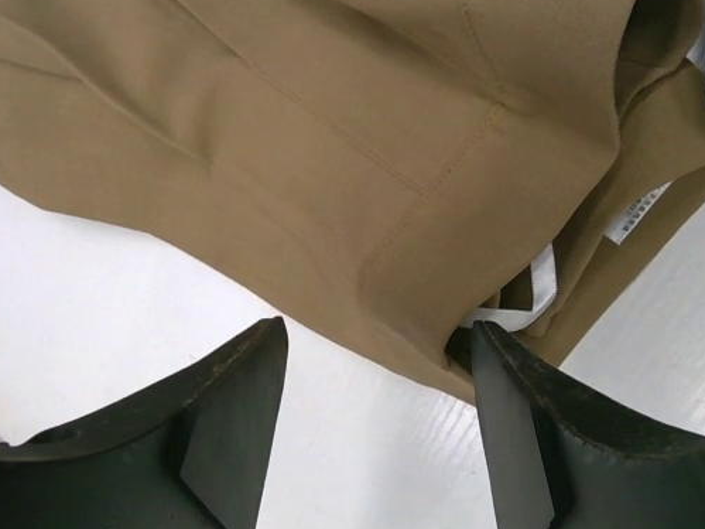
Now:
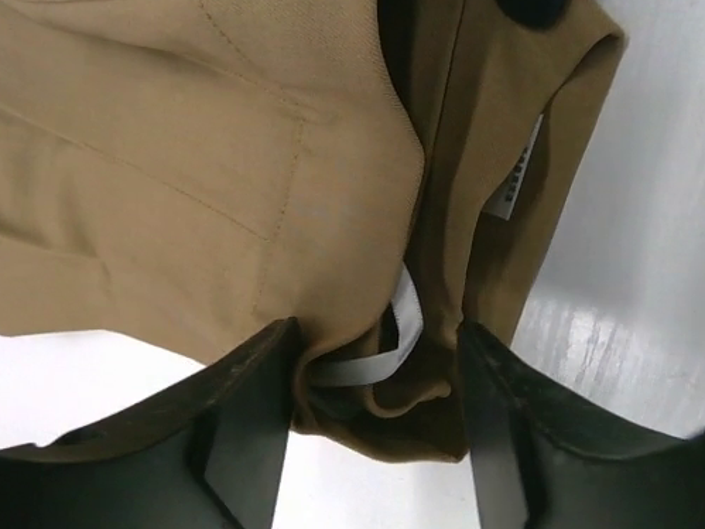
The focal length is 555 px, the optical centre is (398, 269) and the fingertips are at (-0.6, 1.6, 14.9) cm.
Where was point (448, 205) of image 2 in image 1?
[595, 209]
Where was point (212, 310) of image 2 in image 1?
[343, 235]
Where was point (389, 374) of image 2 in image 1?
[515, 328]
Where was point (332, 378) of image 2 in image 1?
[457, 315]
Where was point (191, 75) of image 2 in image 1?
[396, 45]
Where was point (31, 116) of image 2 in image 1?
[208, 21]
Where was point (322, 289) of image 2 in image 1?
[465, 239]
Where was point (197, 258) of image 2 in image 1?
[340, 190]
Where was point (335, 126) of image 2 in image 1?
[535, 118]
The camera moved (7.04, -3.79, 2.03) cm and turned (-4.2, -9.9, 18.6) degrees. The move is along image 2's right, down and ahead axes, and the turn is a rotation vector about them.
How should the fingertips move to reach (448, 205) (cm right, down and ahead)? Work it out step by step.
Match in image 1: (595, 209)
Lens distortion: small
Without the rotation = (595, 209) rotated by (4.2, 9.9, -18.6) degrees = (673, 80)
Parallax in x = 673 - 448 = 225 px
Pixels from centre = 673 - 398 = 275 px
Depth = (focal length · move right - pixels from centre · move ahead) / parallax = (555 · 7.04 - 275 · 2.03) / 225 = (3907.2 - 558.25) / 225 = 3348.95 / 225 = 14.9 cm
Right of the camera = (x - centre x) · depth / focal length = (448 - 398) · 14.9 / 555 = 1.3 cm
Down from the camera = (y - centre y) · depth / focal length = (205 - 269) · 14.9 / 555 = -1.7 cm
From the fingertips = (right, down, depth) - fingertips = (1.3, -1.7, 14.9) - (-0.6, 1.6, 14.9) = (1.9, -3.3, 0.0) cm
Between the fingers? no
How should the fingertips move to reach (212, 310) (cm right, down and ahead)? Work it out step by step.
Match in image 1: (343, 235)
Lens distortion: small
Without the rotation = (343, 235) rotated by (4.2, 9.9, -18.6) degrees = (423, 199)
Parallax in x = 423 - 212 = 211 px
Pixels from centre = 423 - 398 = 25 px
Depth = (focal length · move right - pixels from centre · move ahead) / parallax = (555 · 7.04 - 25 · 2.03) / 211 = (3907.2 - 50.75) / 211 = 3856.45 / 211 = 18.3 cm
Right of the camera = (x - centre x) · depth / focal length = (212 - 398) · 18.3 / 555 = -6.1 cm
Down from the camera = (y - centre y) · depth / focal length = (310 - 269) · 18.3 / 555 = 1.4 cm
From the fingertips = (right, down, depth) - fingertips = (-6.1, 1.4, 18.3) - (-0.6, 1.6, 14.9) = (-5.5, -0.2, 3.4) cm
Between the fingers? no
